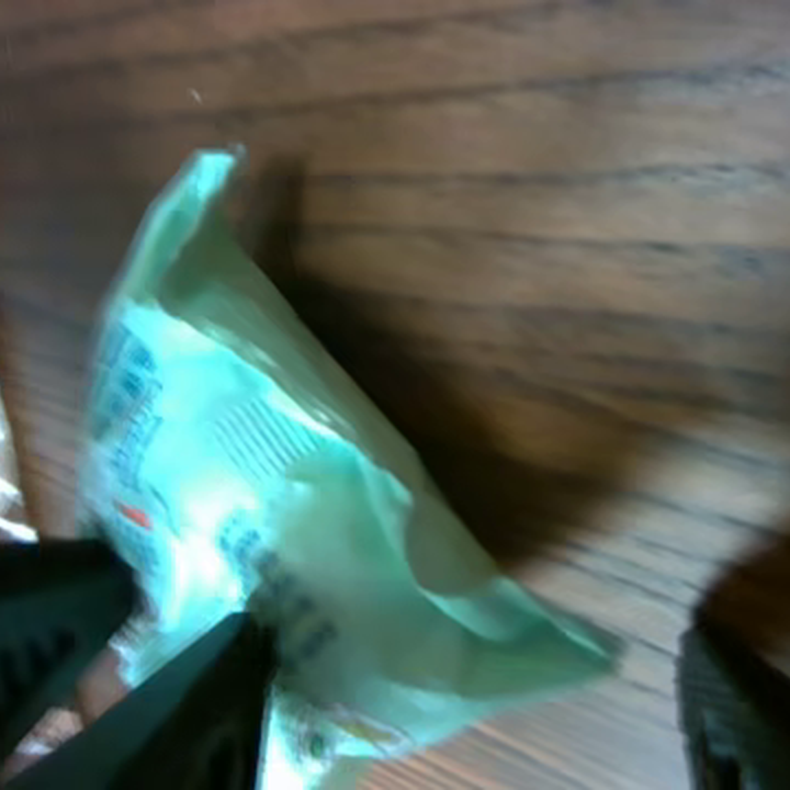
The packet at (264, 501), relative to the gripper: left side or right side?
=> Left, no doubt.
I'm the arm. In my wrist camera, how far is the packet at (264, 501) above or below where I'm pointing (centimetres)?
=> Just 2.3 cm up.
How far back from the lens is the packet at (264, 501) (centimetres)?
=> Its depth is about 8.6 cm.
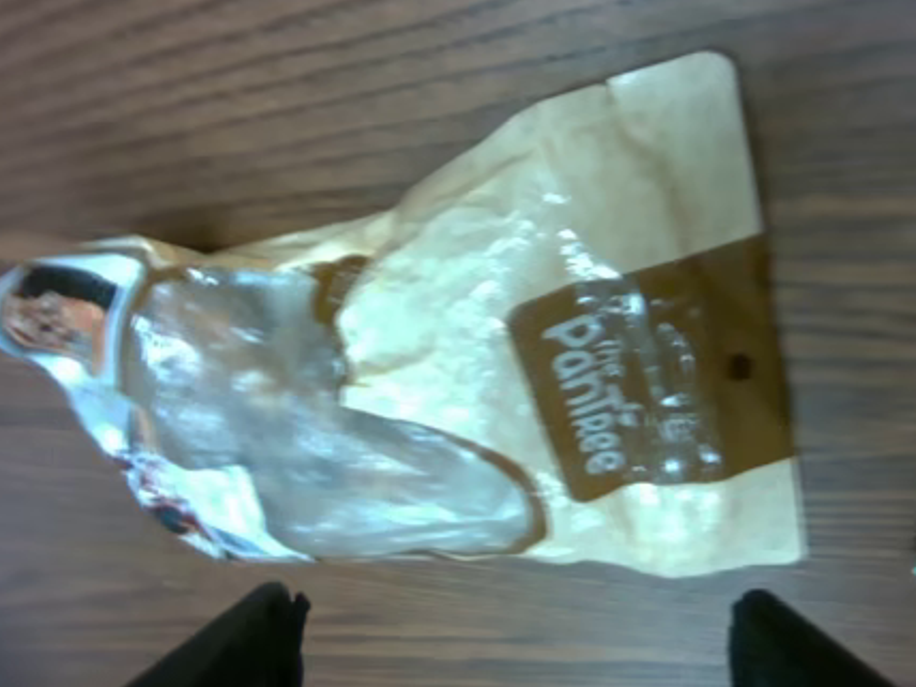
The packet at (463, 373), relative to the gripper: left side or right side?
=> Left, no doubt.
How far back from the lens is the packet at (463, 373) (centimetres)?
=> Its depth is about 17.9 cm.
